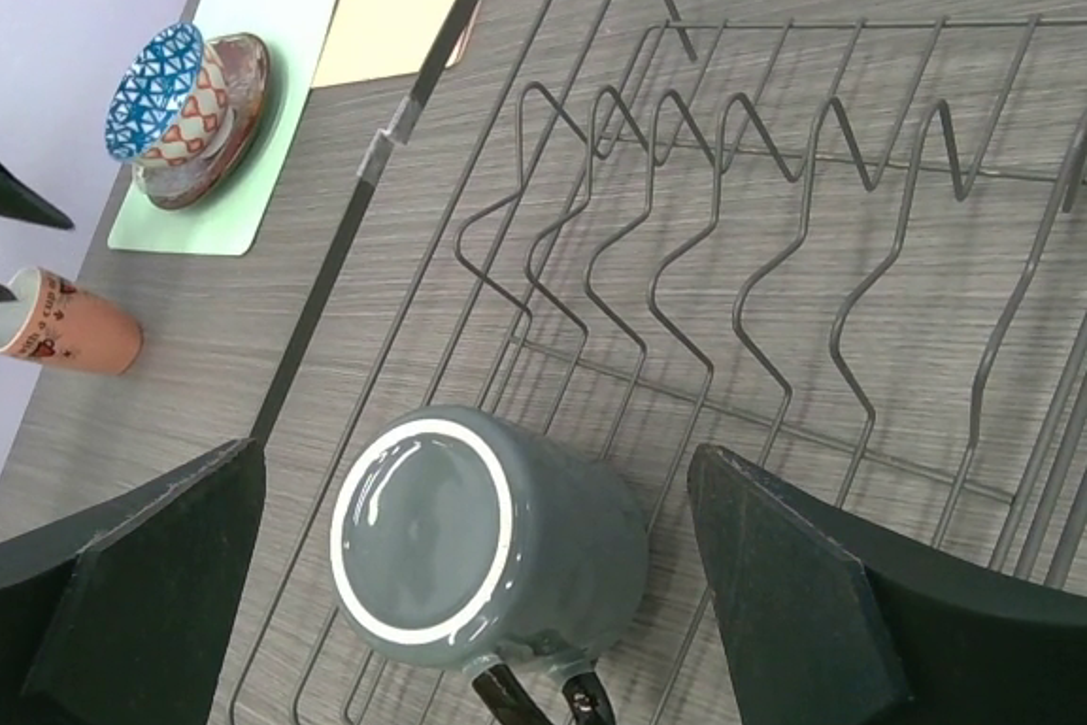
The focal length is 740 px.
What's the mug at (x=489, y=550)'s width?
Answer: 0.112m
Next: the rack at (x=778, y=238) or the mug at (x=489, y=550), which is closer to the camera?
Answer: the mug
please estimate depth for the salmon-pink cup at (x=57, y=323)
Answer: 0.520m
